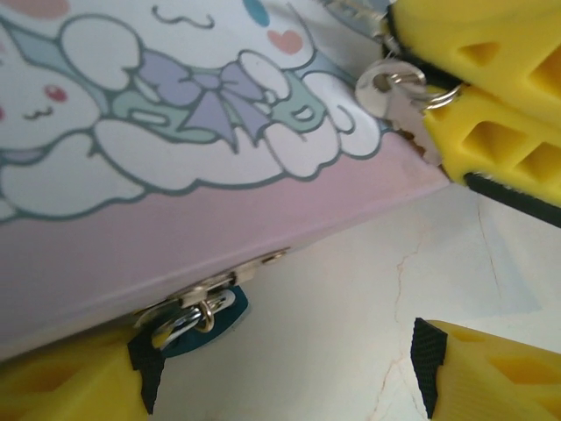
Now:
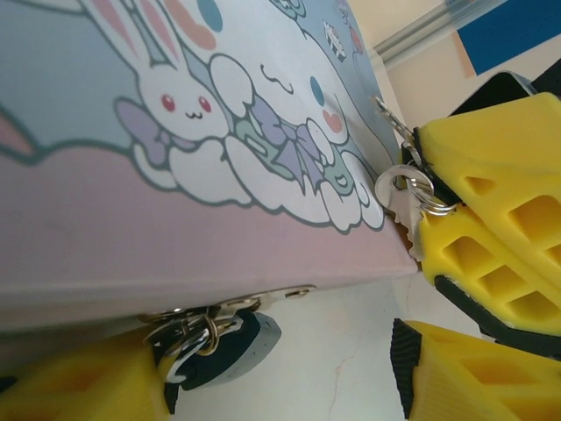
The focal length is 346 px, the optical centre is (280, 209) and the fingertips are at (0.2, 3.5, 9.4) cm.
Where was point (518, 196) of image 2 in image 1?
[535, 51]
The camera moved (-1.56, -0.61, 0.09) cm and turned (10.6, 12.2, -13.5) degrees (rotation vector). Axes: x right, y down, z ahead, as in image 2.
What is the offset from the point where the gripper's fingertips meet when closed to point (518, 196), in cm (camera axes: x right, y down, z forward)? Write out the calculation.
Same point in image 1: (535, 51)
Lens distortion: small
Corrected for the turn = (535, 51) rotated by (-10.6, -12.2, 13.5) degrees = (445, 181)
Shift in x = 445 − 518 = -73 px
Pixels from centre = 445 − 280 = 165 px
Depth = (focal length × move right − pixels from centre × move ahead) / shift = (346 × (-1.56) − 165 × 0.09) / (-73) = (-539.76 − 14.85) / (-73) = -554.61 / (-73) = 7.6 cm
Right of the camera = (x − centre x) × depth / focal length = (518 − 280) × 7.6 / 346 = 5.2 cm
Down from the camera = (y − centre y) × depth / focal length = (196 − 209) × 7.6 / 346 = -0.3 cm
Offset = (right, down, depth) − fingertips = (5.2, -0.3, 7.6) − (0.2, 3.5, 9.4) = (5.0, -3.8, -1.8) cm
If I closed now, would that point be between the fingertips? no
